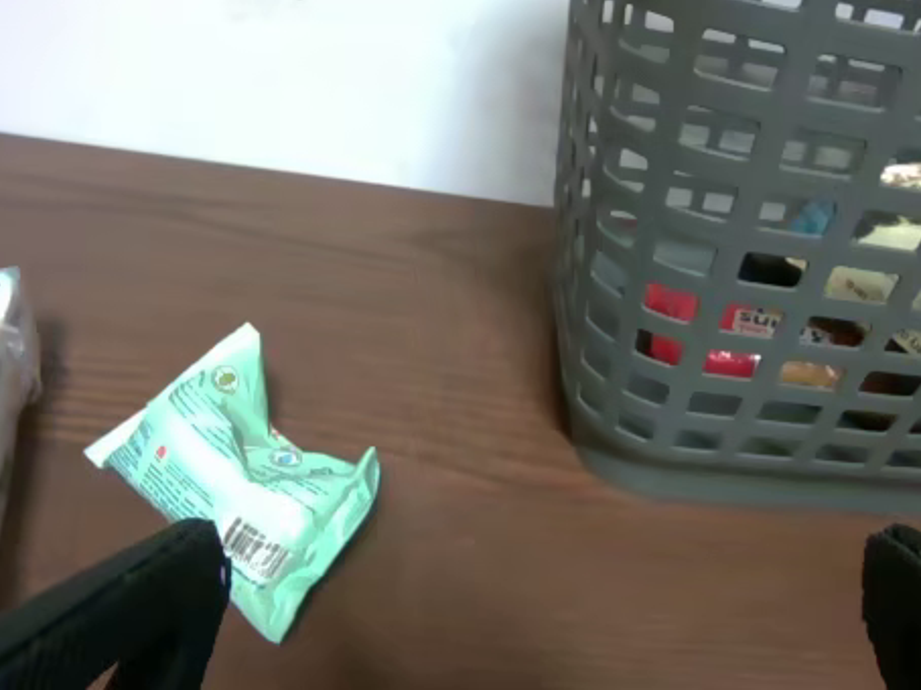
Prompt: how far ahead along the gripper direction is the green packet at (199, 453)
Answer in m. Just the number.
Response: 0.139

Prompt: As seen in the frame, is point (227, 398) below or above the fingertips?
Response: above

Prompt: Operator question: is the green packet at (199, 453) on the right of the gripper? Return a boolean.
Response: false

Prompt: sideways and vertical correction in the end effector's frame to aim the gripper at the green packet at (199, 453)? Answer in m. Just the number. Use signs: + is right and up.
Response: -0.136, -0.086

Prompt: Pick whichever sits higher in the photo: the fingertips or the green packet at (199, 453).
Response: the green packet at (199, 453)

